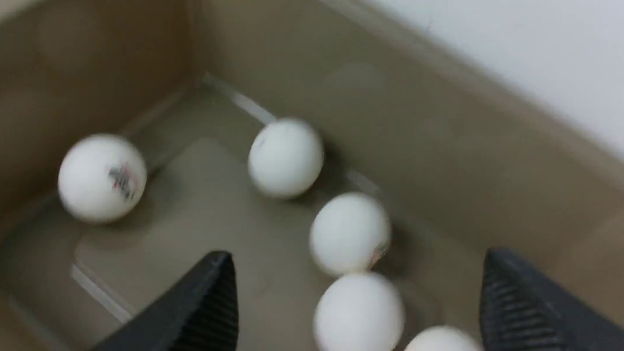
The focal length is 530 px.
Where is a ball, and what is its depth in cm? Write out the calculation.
Location: (104, 170)
Edge pixels: (102, 134), (102, 222)
Span in the image = 222 - 134 = 88 px
Actual span ~ 4.4 cm
Distance from the camera = focal length * actual span / span in the image = 530 * 4.4 / 88 = 26.5 cm
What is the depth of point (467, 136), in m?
0.257
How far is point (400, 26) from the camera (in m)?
0.265
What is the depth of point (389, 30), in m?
0.262
